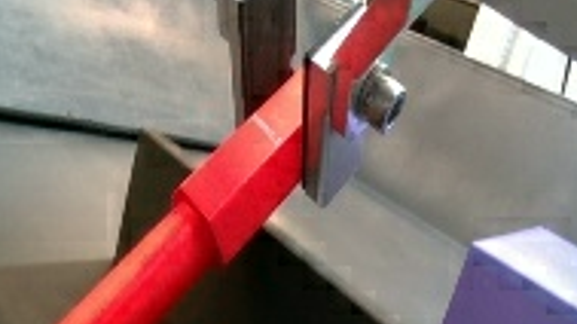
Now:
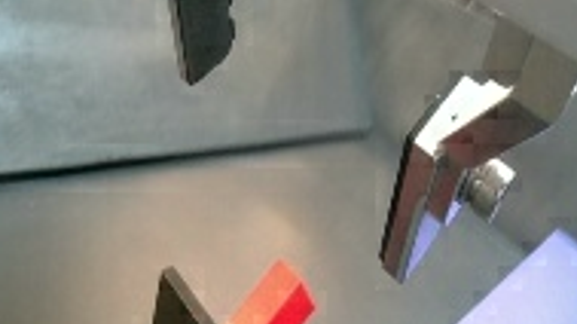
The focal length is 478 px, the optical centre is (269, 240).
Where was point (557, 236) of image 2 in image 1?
[541, 230]
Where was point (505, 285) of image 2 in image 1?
[509, 237]
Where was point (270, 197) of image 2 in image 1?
hidden
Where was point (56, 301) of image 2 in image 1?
[0, 206]
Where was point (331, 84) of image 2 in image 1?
hidden
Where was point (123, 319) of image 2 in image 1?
[84, 235]
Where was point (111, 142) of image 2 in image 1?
[72, 101]
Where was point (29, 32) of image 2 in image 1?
out of view
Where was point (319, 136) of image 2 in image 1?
hidden
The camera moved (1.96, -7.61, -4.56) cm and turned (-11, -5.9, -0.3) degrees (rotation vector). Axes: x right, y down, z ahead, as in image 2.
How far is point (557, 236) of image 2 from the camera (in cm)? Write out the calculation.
In image 1: (541, 230)
Lens distortion: small
With the camera's turn undone = (541, 230) rotated by (11, 5.9, 0.3) degrees = (618, 134)
Parallax in y = 134 - 236 = -102 px
Pixels from centre = 134 - 240 = -106 px
Depth = (focal length * move down - pixels from centre * move ahead) / parallax = (478 * (-7.61) - (-106) * (-4.56)) / (-102) = (-3637.58 - 483.36) / (-102) = -4120.94 / (-102) = 40.4 cm
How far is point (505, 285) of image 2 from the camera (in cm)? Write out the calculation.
In image 1: (509, 237)
Lens distortion: small, but non-square pixels can throw off triangulation
Estimated depth ~ 31.1 cm
